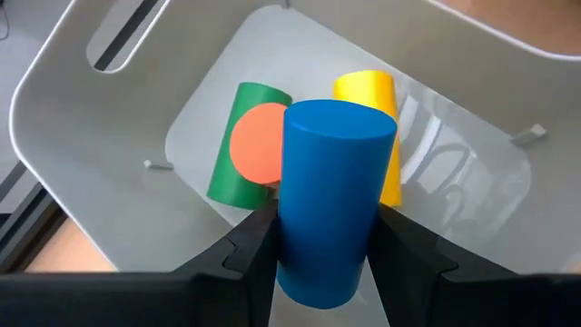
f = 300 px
how far ahead of the gripper tips is the grey tray near (83, 119) along its axis
Options: 2 cm | 5 cm
=> 5 cm
Relative move from jaws to the blue cylinder near (338, 173)?
Options: 0 cm to the right, then 3 cm down, then 3 cm back | 0 cm to the right, then 3 cm up, then 3 cm back
=> 0 cm to the right, then 3 cm up, then 3 cm back
In order to align with the grey tray near (83, 119), should the arm translate left or right?
Options: right | left
=> left
up or down, gripper frame, gripper line to the grey tray near (83, 119), how far
Options: 3 cm down | 3 cm up
=> 3 cm up
